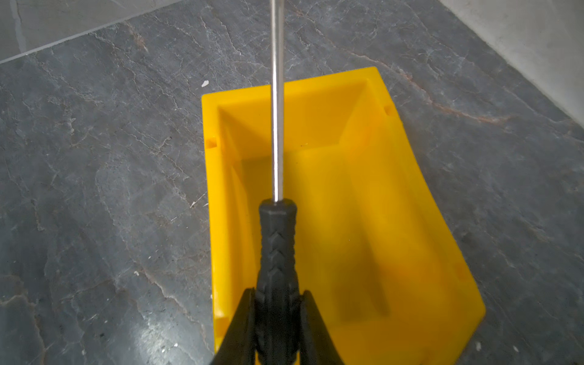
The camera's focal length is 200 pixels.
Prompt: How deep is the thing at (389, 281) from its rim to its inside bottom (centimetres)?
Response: 8

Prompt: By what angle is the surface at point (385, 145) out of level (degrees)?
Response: 88

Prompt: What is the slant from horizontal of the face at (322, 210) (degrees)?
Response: 1

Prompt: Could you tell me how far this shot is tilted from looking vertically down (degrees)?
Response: 19

